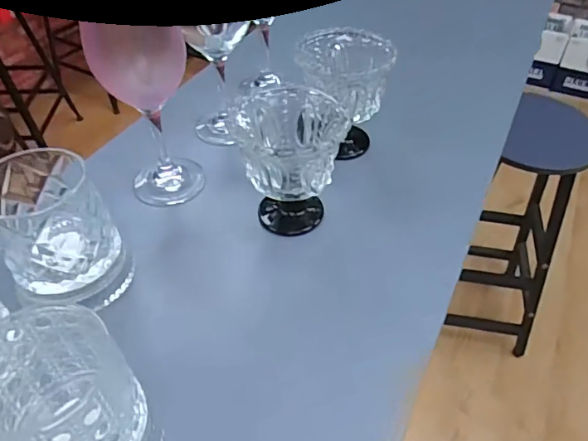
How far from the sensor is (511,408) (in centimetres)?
126.1

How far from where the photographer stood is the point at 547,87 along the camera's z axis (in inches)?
84.97

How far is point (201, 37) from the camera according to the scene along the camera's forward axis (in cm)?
49.3

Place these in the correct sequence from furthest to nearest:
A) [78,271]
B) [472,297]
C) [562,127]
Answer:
[472,297]
[562,127]
[78,271]

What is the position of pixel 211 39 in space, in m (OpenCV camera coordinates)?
(-0.080, -0.179, 0.496)

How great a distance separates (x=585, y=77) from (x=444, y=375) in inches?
60.60

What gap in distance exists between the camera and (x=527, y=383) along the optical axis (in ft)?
4.292

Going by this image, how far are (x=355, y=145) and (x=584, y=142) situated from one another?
0.683m

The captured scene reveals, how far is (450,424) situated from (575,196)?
39.66 inches

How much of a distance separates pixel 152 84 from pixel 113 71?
0.036 meters

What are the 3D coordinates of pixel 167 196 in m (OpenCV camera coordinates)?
(-0.127, -0.024, 0.511)

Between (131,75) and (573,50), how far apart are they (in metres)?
2.161

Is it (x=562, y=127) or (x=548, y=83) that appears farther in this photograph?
(x=548, y=83)

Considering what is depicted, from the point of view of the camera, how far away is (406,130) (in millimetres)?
702

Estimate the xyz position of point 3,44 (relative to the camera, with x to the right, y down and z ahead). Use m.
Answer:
(-1.286, -0.784, 2.301)

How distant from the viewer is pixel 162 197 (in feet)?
1.667

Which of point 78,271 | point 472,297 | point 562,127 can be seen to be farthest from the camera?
point 472,297

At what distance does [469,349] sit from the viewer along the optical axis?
1362 millimetres

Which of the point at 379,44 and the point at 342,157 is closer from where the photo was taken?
the point at 379,44

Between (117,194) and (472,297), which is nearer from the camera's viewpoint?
(117,194)

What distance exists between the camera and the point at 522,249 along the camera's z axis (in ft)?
4.531

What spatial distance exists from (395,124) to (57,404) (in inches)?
22.15

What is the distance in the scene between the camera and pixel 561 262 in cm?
149.5
